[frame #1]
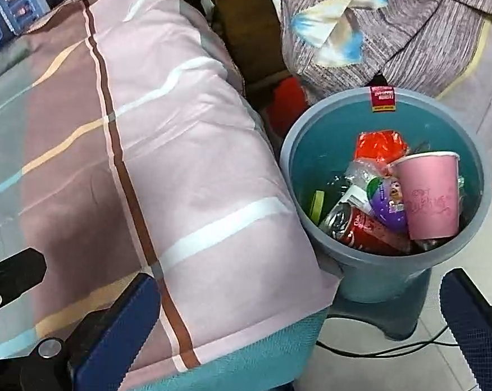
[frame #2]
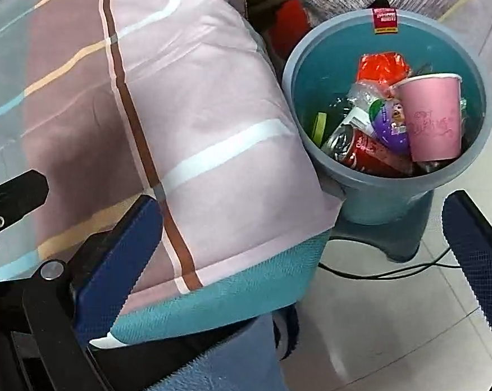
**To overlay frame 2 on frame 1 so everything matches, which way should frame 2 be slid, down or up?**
down

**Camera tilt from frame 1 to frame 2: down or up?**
down

